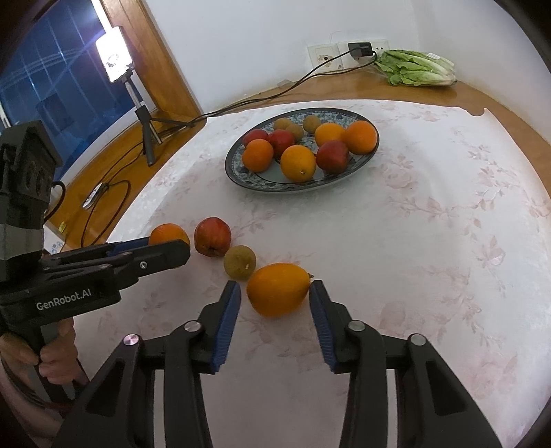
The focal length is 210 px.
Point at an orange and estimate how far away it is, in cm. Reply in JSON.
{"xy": [360, 139], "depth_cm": 16.6}
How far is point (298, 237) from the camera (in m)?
0.165
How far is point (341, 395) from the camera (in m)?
0.090
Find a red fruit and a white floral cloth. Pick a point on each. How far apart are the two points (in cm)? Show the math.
Red fruit: pixel (213, 234), depth ≈ 15.9 cm
White floral cloth: pixel (433, 241), depth ≈ 12.4 cm
Gap across the image ≈ 16.4 cm
Depth gap = 15.9 − 12.4 = 3.5 cm
Total distance = √(gap across the image² + depth gap²) = √(16.4² + 3.5²) = 16.8 cm
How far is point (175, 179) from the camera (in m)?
0.294
